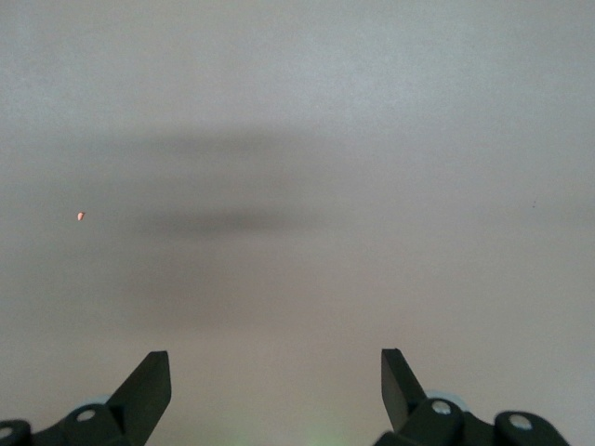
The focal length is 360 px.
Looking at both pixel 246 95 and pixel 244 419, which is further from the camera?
pixel 244 419

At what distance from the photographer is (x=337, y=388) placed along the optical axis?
619 mm

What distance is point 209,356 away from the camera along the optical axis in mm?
599

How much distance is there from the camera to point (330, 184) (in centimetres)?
50.3

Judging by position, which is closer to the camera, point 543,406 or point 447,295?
point 447,295

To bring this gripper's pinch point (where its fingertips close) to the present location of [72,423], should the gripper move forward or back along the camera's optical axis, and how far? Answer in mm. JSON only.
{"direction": "back", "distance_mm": 64}

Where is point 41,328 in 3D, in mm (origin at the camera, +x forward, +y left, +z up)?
(584, 424, -171)

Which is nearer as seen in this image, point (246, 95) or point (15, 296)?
point (246, 95)

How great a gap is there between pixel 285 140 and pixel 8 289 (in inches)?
19.50

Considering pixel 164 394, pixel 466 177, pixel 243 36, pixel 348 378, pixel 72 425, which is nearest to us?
pixel 72 425

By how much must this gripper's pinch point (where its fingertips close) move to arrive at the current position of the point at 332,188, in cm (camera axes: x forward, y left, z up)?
(34.1, -5.6, 11.1)

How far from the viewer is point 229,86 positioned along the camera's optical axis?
1.520 ft

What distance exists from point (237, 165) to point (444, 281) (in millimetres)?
355

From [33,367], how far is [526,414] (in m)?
0.754

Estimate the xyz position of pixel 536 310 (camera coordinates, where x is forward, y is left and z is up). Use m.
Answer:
(0.565, -0.375, -0.137)

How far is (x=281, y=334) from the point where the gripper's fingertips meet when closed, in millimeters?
437

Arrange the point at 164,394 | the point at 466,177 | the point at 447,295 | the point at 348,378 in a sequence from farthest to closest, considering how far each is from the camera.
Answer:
the point at 348,378 > the point at 447,295 > the point at 466,177 > the point at 164,394

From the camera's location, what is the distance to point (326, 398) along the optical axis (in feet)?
2.050

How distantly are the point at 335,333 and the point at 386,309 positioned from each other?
0.296ft

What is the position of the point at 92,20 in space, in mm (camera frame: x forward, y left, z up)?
(440, 256, 252)

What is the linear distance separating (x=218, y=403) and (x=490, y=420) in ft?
1.599

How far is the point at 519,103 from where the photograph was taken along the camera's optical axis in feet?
1.527

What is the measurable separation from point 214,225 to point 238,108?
16.8 cm

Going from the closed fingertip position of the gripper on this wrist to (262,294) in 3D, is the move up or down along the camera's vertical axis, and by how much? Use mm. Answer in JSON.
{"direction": "down", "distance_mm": 49}

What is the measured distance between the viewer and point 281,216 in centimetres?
51.9

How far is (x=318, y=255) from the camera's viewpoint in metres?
0.538

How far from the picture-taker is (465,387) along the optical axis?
0.615 meters
